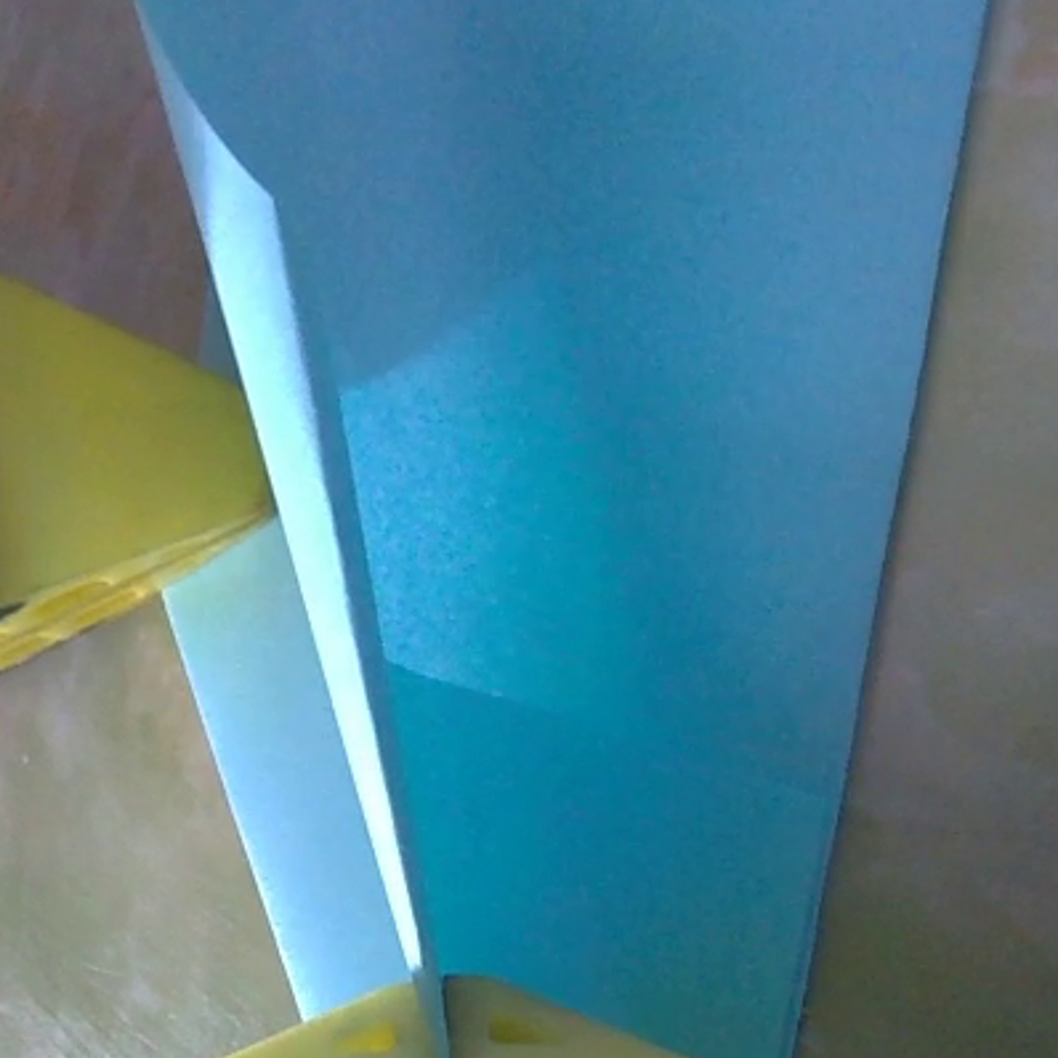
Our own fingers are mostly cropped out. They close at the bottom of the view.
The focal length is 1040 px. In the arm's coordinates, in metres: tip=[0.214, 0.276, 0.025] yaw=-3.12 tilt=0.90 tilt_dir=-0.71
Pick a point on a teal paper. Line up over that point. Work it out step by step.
Teal paper: pixel (615, 232)
Where the gripper would land: (539, 1002)
Error right in the image ≈ 0.016 m
Error up in the image ≈ 0.074 m
Image right, in the arm's axes = (cos(yaw), sin(yaw)) = (cos(-3.12), sin(-3.12)) = (-1.000, -0.022)
Image up, in the arm's axes = (-sin(yaw), cos(yaw)) = (0.022, -1.000)
Move = error right · image right + error up · image up = 0.016 · (-1.000, -0.022) + 0.074 · (0.022, -1.000) = (-0.014, -0.074) m
Target = tip + move = (0.214, 0.276) + (-0.014, -0.074) = (0.200, 0.202) m
Length of the move = √((-0.014)² + (-0.074)²) = 0.075 m
Already lined up (within 0.02 m)? 0.075 ≥ 0.02, so no
